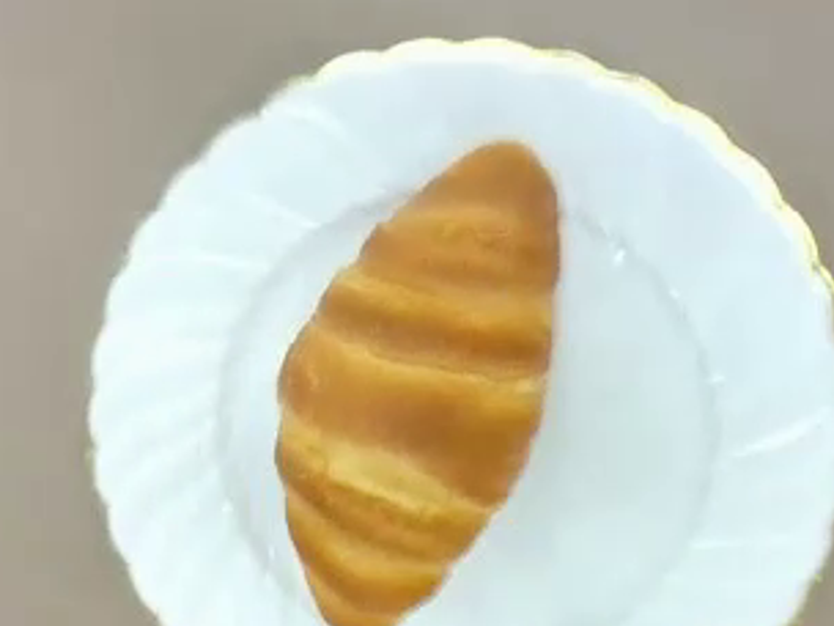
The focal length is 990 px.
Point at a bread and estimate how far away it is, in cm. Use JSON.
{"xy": [415, 366], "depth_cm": 25.5}
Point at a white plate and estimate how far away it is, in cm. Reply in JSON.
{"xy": [665, 523], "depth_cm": 28.1}
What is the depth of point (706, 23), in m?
0.26
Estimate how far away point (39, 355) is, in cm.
30.6
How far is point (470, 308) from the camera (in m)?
0.26
